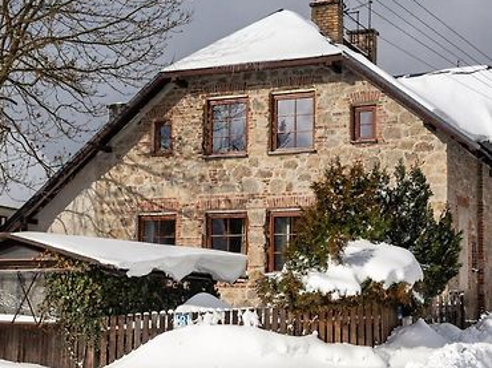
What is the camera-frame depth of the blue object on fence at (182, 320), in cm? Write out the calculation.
Opposite edges: (173, 320), (193, 320)
Physical size parallel to the image plane ≈ 30.4 cm
Size in pixels = 193 - 173 = 20 px
Focal length ≈ 870 px
Depth = focal length * physical size / size in pixels = 870 * 30.4 / 20 = 1322.4 cm
